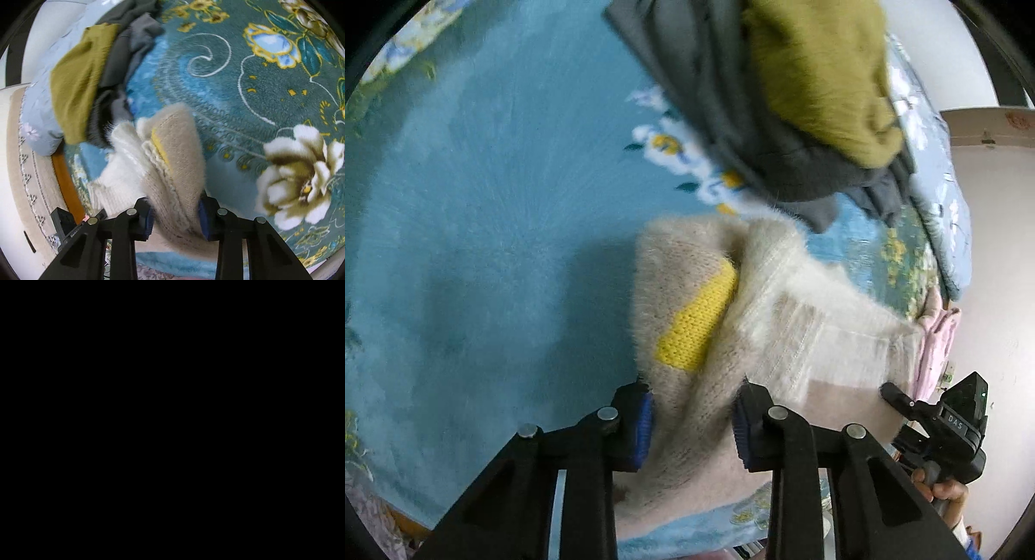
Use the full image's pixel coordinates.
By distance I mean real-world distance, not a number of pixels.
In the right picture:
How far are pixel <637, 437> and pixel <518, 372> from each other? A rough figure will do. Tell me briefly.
Roughly 150 mm in a straight line.
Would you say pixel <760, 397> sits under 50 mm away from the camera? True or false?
false
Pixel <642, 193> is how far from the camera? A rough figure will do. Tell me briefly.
I'd say 196 mm.
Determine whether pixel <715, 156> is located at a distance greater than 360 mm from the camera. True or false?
false
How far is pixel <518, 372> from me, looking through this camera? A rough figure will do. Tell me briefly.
Estimated at 168 mm.
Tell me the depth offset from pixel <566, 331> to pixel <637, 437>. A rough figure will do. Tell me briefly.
Something like -109 mm.
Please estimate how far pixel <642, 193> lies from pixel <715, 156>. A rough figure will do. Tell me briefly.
Close to 78 mm.
